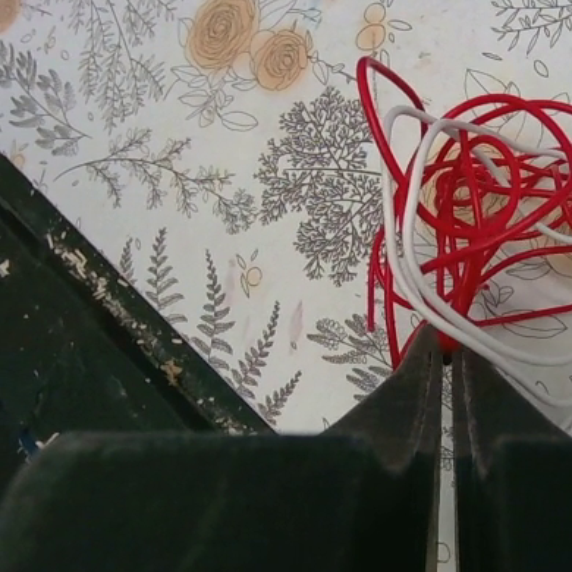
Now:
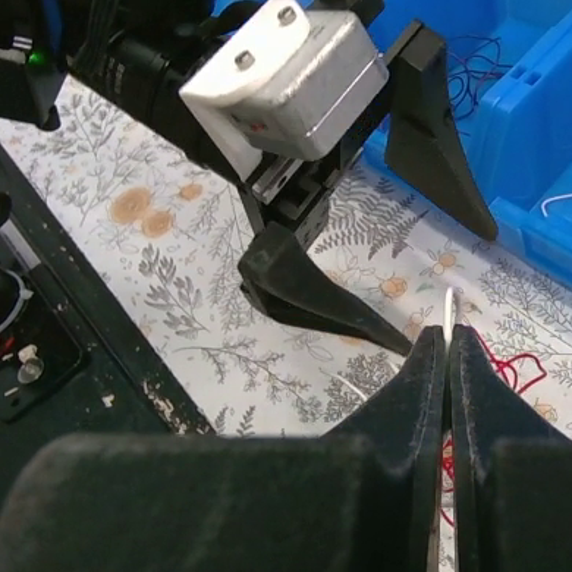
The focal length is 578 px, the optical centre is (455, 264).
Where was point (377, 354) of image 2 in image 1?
[322, 93]
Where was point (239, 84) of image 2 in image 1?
out of view
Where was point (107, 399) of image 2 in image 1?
[3, 267]
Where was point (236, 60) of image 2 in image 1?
out of view
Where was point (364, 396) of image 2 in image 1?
[314, 168]
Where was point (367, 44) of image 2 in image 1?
out of view
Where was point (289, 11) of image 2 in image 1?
out of view
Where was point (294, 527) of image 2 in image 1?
on the gripper
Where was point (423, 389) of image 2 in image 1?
on the gripper
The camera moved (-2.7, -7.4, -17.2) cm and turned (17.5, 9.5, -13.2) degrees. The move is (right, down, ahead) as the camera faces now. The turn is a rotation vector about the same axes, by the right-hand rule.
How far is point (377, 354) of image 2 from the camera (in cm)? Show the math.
Match in image 1: (322, 93)
Lens distortion: small
Corrected for the turn = (322, 93) rotated by (-17.5, -9.5, 13.2) degrees = (249, 233)
Shift in x = 249 - 377 = -128 px
Pixels from centre = 249 - 455 = -206 px
Depth = (focal length × move right - pixels from centre × move ahead) / shift = (578 × (-2.7) - (-206) × (-17.2)) / (-128) = (-1560.6 - 3543.2) / (-128) = -5103.8 / (-128) = 39.9 cm
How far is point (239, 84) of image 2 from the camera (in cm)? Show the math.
Match in image 1: out of view, so can't triangulate
Depth ≈ 16.6 cm
